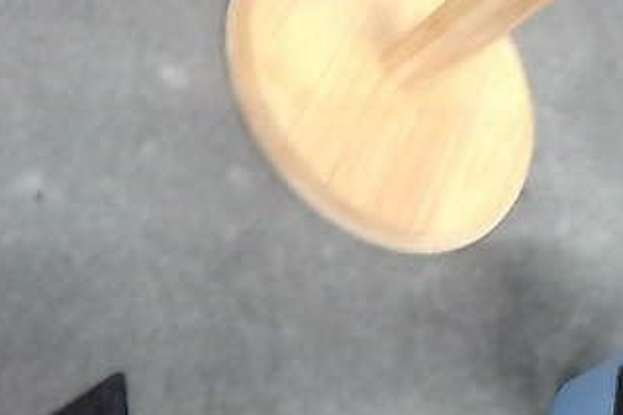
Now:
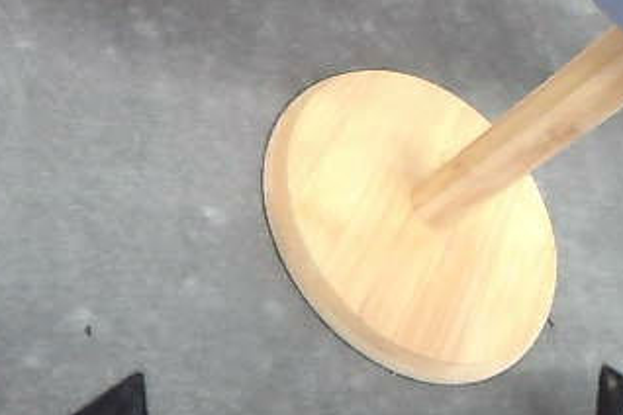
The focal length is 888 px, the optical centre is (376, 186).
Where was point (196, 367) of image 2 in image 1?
[158, 235]
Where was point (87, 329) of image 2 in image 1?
[37, 195]
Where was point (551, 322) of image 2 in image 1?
[525, 191]
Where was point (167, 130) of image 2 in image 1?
out of view
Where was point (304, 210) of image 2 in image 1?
[270, 72]
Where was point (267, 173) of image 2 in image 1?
[229, 31]
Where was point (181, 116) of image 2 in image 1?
out of view
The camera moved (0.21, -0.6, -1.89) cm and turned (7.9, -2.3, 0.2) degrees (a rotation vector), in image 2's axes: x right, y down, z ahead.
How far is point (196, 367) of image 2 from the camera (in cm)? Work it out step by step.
Match in image 1: (158, 235)
Lens distortion: small
Without the rotation = (158, 235) rotated by (-7.9, 2.3, -0.2) degrees = (192, 359)
Disparity in y = 359 − 367 = -8 px, too small to triangulate
Estimated depth ≈ 31.8 cm
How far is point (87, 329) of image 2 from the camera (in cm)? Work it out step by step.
Match in image 1: (37, 195)
Lens distortion: small
Without the rotation = (37, 195) rotated by (-7.9, 2.3, -0.2) degrees = (74, 319)
Disparity in x = 74 − 87 = -13 px
Pixels from centre = 74 − 376 = -302 px
Depth = (focal length × move right − pixels from centre × move ahead) / disparity = (888 × 0.21 − (-302) × (-1.89)) / (-13) = (186.48 − 570.78) / (-13) = -384.3 / (-13) = 29.6 cm
